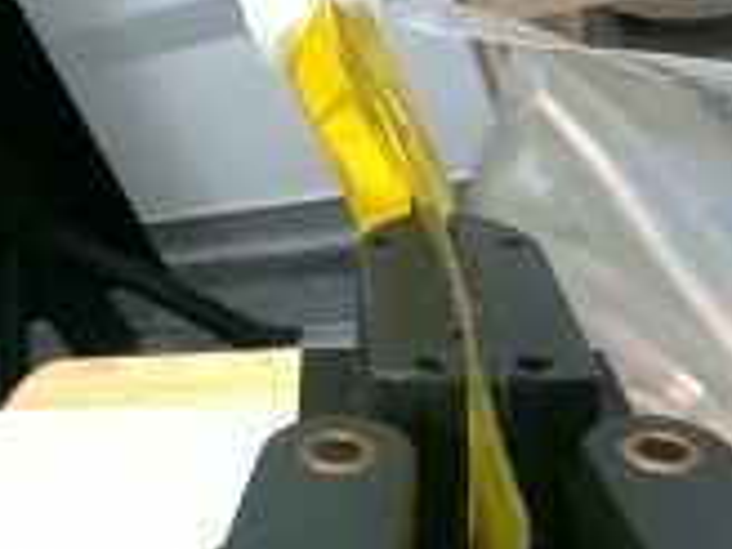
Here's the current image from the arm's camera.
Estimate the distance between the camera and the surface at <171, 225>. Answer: Close to 184 centimetres.
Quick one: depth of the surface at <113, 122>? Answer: The camera is 171 centimetres from the surface at <113, 122>.
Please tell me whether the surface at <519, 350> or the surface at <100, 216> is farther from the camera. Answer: It's the surface at <100, 216>.
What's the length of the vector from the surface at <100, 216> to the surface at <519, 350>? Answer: It's about 150 centimetres.
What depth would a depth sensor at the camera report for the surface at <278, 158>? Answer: 167 centimetres, roughly.
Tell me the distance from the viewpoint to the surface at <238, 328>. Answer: I'd estimate 152 centimetres.
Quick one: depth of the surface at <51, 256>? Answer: Around 152 centimetres.
